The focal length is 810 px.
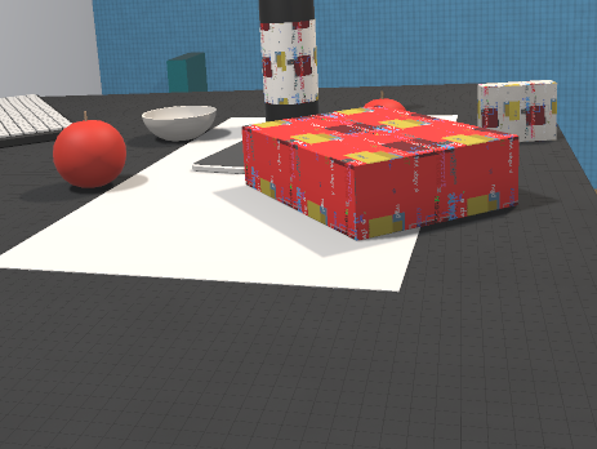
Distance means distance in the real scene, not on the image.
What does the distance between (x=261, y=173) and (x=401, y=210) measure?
0.607 feet

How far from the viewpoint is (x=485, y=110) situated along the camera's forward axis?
975 millimetres

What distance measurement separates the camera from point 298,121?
33.26 inches

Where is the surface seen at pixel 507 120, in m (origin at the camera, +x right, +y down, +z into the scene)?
(0.247, -0.124, 0.979)

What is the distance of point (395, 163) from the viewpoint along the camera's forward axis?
67.3 cm

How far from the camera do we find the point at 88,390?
45.8 centimetres

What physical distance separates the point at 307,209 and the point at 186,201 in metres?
0.139

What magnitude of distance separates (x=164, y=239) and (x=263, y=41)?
1.553ft

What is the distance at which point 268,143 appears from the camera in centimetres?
79.0

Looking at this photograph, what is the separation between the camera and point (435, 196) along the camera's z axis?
27.60 inches

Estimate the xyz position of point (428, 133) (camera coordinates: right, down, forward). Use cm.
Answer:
(12.0, -8.4, 75.5)

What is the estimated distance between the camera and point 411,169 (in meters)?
0.683

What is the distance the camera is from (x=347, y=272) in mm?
609

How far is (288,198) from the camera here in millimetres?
774

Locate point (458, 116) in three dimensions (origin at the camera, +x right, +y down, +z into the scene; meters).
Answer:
(0.225, -0.153, 1.160)

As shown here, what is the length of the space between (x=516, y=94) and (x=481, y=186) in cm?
29.1

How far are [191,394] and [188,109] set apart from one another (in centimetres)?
76.1
